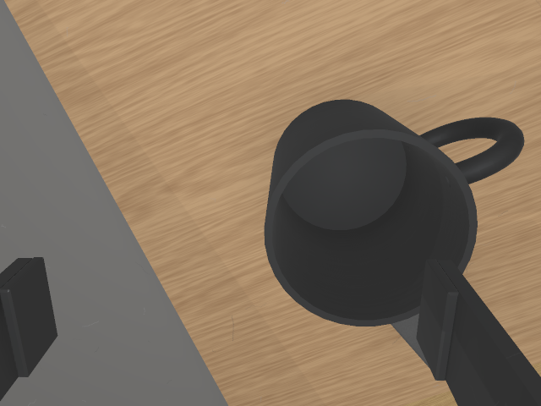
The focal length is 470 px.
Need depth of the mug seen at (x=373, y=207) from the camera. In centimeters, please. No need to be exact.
28
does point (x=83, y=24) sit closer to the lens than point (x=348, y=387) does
Yes
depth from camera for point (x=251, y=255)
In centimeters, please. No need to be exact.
30
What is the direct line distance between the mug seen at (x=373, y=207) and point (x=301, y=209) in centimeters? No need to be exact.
4
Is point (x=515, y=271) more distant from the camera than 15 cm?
Yes
